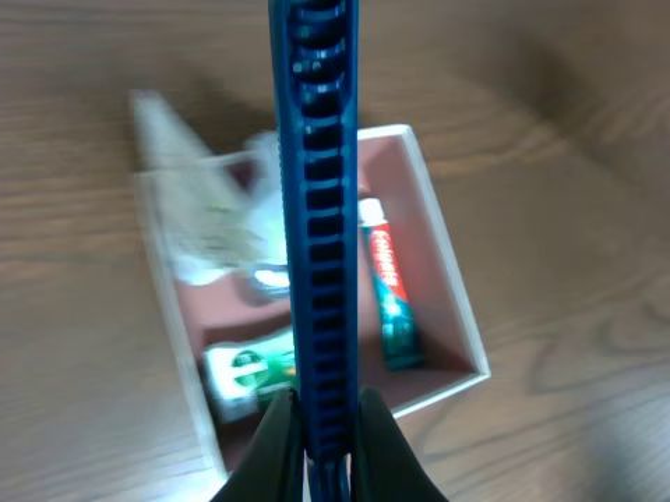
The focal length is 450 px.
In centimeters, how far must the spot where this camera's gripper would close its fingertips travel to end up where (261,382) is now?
24.1

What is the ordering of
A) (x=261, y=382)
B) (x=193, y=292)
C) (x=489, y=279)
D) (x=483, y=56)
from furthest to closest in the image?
(x=483, y=56) → (x=489, y=279) → (x=193, y=292) → (x=261, y=382)

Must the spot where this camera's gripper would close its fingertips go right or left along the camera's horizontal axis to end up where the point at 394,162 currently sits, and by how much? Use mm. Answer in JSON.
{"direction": "right", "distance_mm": 50}

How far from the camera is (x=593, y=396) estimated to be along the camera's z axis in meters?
0.452

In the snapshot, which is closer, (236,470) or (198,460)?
(236,470)

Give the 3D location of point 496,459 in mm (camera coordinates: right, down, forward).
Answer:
(143, 187, 408)

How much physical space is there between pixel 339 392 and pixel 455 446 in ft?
1.191

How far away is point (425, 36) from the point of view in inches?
18.29

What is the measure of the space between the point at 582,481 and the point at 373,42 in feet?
1.527

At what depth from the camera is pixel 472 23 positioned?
48.7 centimetres

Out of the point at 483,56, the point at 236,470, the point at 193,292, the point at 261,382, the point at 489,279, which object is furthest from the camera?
the point at 483,56

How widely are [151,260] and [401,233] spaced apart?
200 mm

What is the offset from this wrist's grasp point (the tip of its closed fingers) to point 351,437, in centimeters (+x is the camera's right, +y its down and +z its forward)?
(0.8, 0.1, -1.1)

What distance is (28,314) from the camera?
0.315 meters

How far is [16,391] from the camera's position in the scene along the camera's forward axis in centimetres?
30.5

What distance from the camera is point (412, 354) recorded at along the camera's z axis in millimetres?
389

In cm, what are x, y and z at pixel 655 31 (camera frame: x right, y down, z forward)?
(39.5, -27.2, 57.2)

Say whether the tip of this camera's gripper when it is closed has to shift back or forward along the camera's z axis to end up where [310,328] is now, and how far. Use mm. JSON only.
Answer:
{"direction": "back", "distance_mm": 18}

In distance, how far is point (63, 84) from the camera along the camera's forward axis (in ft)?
1.144

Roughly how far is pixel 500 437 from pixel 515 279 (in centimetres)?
14.7

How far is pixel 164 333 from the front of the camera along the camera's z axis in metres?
0.341

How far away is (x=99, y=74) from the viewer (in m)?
0.359

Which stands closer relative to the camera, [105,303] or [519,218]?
[105,303]

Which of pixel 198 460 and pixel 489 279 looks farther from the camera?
pixel 489 279

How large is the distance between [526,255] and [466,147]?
0.123 metres

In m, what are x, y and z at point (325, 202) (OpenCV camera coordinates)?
(-0.002, -0.007, 0.071)

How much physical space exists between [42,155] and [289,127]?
1.155 feet
